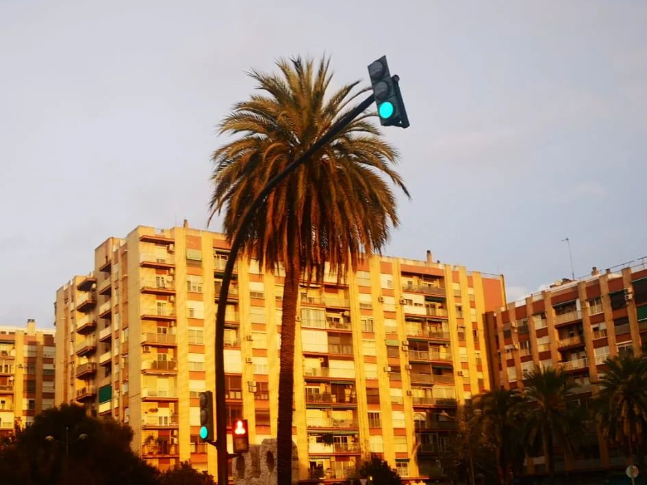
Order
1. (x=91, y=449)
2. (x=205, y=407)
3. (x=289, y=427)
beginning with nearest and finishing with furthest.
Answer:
(x=205, y=407), (x=289, y=427), (x=91, y=449)

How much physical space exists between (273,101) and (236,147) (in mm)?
1954

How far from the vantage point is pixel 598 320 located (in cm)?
7911

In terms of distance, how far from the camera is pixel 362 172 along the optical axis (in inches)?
1134

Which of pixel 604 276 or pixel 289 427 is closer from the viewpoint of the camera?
pixel 289 427

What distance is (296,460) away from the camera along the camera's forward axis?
35.4m

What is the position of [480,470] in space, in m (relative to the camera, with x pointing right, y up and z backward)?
(14.33, -20.76, -77.47)

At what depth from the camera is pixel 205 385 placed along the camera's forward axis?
7647 centimetres

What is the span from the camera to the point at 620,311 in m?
77.2

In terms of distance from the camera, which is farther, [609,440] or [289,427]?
[609,440]

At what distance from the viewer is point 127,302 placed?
79190 mm

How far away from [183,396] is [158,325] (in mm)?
6945

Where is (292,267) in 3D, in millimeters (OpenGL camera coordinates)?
(-1031, -847, -28463)

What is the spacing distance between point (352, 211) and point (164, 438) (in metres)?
51.2

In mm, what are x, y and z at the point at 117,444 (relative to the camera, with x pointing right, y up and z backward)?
(-14615, -14340, -59589)

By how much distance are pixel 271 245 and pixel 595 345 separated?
58.1 metres

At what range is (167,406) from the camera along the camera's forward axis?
7505cm

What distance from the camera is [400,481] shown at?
76668 mm

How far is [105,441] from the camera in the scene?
58569mm

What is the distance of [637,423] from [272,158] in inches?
1741

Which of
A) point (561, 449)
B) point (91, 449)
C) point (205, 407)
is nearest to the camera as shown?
point (205, 407)

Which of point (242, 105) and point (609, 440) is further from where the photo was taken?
point (609, 440)

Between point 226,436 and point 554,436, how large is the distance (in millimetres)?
56383
